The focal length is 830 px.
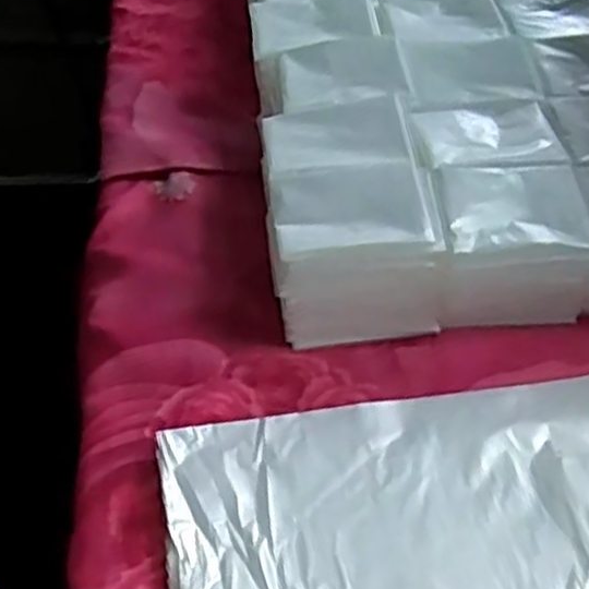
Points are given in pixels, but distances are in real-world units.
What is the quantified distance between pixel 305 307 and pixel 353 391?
0.175 feet

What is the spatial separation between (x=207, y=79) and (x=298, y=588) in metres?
0.420

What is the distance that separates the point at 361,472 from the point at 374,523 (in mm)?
27

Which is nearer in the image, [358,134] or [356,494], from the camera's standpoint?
[356,494]

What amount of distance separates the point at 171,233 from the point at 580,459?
0.283m

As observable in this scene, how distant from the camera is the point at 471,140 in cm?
50.0

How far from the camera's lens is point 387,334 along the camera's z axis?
0.478 meters

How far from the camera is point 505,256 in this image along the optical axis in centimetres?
44.9

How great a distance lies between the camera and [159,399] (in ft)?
1.489

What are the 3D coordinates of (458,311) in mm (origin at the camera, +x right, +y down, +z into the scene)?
(94, 10, 474)

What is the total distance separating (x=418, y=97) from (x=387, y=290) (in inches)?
5.56

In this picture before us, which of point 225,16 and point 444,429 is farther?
point 225,16

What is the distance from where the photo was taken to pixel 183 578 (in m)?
0.379

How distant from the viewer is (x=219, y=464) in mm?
417

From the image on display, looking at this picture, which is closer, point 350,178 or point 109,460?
point 109,460

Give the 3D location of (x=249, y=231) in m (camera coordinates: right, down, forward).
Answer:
(-0.028, -0.039, 0.529)

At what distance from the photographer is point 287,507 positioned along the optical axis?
0.405 m

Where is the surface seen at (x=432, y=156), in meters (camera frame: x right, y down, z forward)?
(0.081, -0.081, 0.488)

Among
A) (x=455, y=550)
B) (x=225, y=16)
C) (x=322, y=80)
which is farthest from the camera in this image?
(x=225, y=16)

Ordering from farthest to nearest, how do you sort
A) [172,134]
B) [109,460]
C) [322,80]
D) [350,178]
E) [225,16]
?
[225,16]
[172,134]
[322,80]
[350,178]
[109,460]

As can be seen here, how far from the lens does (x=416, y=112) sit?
1.699 feet

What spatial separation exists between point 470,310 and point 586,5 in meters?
0.280

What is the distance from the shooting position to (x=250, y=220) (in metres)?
0.537
